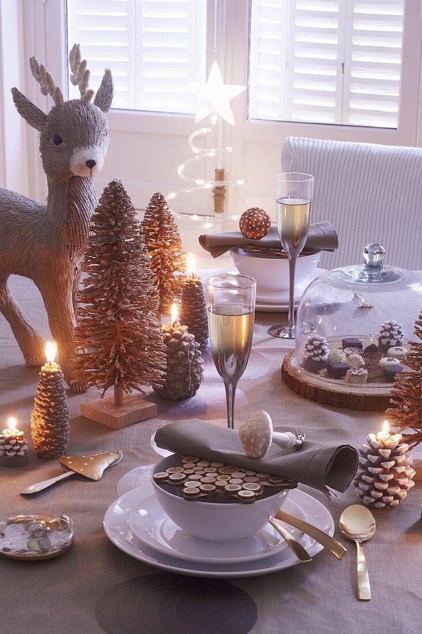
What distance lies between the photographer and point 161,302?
4.57ft

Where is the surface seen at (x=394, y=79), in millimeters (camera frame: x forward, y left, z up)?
(3576, -908, 1176)

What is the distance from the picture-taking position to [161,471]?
73 centimetres

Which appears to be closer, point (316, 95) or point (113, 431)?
point (113, 431)

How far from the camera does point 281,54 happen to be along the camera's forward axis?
3732 mm

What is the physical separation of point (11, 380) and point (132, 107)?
317 cm

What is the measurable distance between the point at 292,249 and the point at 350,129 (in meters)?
2.56

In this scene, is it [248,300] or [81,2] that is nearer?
[248,300]

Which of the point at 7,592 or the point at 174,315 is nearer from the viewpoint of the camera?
the point at 7,592

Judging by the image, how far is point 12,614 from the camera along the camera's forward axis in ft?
2.09

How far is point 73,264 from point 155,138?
3.03 metres

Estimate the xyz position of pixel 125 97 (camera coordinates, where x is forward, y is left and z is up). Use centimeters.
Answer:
(404, 48, 123)

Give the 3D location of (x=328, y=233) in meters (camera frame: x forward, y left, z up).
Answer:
(1.46, -0.24, 0.17)

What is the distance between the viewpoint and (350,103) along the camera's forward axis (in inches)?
145

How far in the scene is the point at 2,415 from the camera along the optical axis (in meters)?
1.05

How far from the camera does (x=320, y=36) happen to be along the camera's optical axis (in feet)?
12.0

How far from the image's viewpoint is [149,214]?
1365 mm

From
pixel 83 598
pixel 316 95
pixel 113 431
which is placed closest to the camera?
pixel 83 598

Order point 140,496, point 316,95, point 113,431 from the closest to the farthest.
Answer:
point 140,496, point 113,431, point 316,95

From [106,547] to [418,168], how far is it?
5.26 feet

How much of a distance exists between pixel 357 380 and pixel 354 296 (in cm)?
17

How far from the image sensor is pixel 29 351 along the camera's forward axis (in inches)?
48.6

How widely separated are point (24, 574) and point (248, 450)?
25 centimetres
